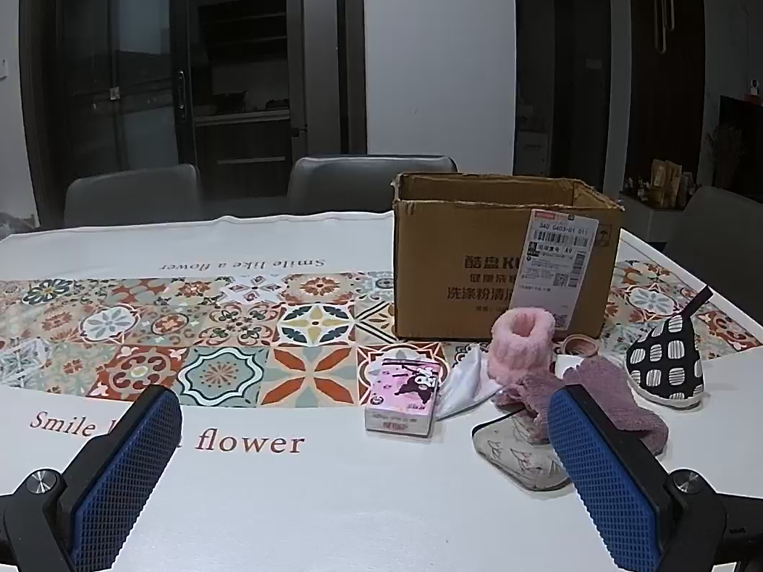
- Planning a pinch grasp: is the pink tissue pack at [403, 394] narrower than the 3 cm finger gap? Write 1 for yes and 0 for no.
= 0
- Which object lies further away from the lens, the grey pouch at [504, 444] or the cardboard box at [460, 228]?
= cardboard box
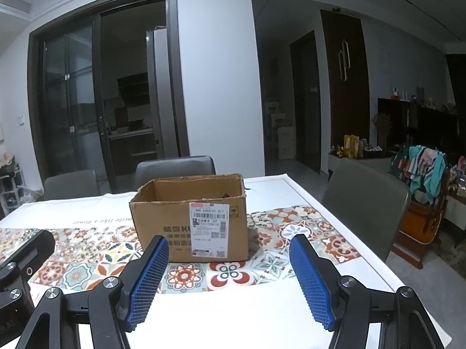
- Planning a pinch grasp: is the white shipping label at [208, 217] narrower than the 17 cm finger gap? Write 1 for yes and 0 for no.
= 1
- Which object lies further away from the lens, the patterned tile cloth at [87, 254] or the box at [164, 208]?
= patterned tile cloth
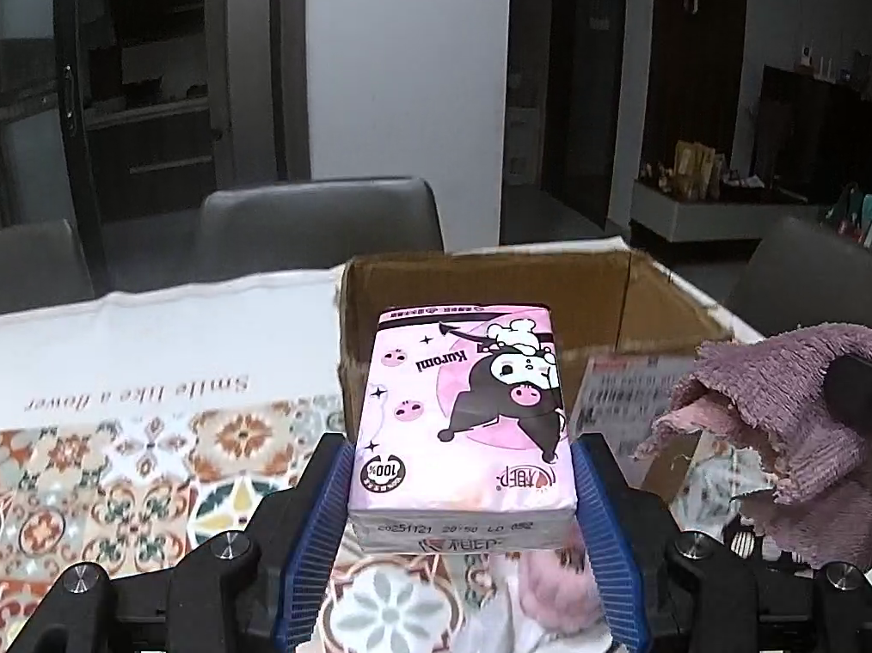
- Which object lies further away from the lens, the cardboard box at [612, 302] or the pink tissue pack at [464, 457]?
= cardboard box
